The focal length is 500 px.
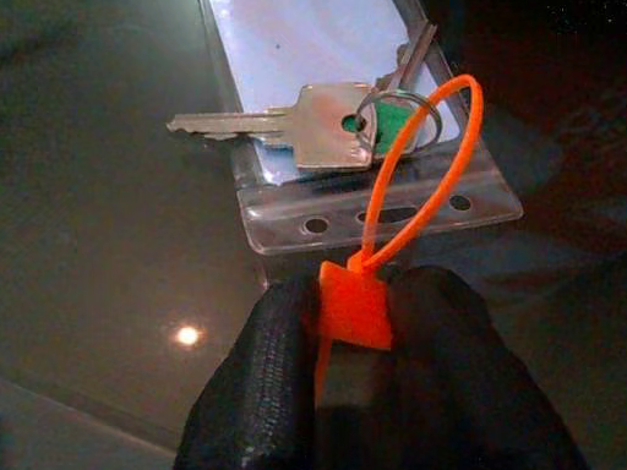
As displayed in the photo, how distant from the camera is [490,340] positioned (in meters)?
0.07

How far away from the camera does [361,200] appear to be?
0.384ft

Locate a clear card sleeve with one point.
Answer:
[310, 29]

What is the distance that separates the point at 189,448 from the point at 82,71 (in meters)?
0.13

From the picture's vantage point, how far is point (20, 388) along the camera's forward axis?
4.14 inches

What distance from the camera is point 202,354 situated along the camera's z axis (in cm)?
10.8

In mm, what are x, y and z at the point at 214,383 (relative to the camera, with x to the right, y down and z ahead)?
(-14, 21, 71)

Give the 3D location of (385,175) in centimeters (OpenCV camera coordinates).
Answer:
(1.6, -1.4, 11.5)

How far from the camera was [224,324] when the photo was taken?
0.11 metres

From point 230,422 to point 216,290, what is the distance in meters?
0.06

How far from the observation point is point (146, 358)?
107 millimetres

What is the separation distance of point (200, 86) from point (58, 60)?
0.153 ft

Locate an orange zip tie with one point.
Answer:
(404, 184)

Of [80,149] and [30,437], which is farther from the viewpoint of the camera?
[80,149]

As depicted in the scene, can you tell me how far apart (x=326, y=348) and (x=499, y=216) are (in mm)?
51

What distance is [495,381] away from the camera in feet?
0.22

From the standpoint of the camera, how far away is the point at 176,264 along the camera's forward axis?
119 millimetres
